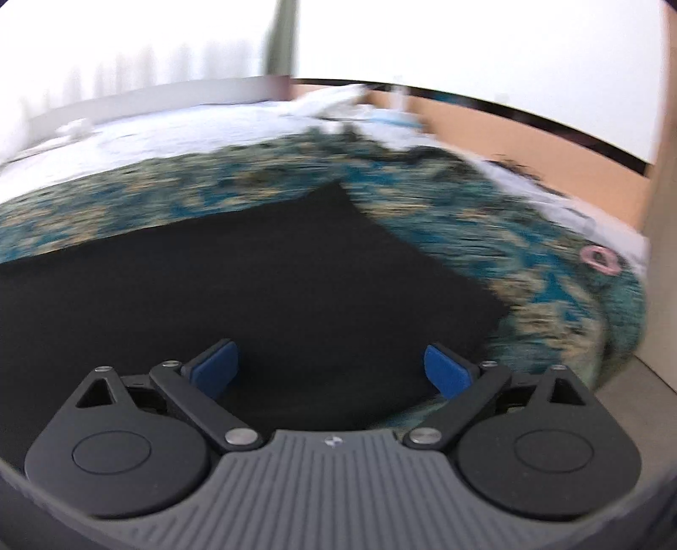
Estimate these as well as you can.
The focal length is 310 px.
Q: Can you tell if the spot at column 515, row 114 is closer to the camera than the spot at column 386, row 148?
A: No
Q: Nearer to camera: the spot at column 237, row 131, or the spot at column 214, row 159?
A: The spot at column 214, row 159
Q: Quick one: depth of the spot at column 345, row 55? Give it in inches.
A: 40.8 inches
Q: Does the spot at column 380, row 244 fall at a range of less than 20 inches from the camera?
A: Yes
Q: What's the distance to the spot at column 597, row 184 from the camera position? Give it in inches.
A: 18.6 inches
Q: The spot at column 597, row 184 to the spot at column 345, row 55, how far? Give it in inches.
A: 39.7 inches
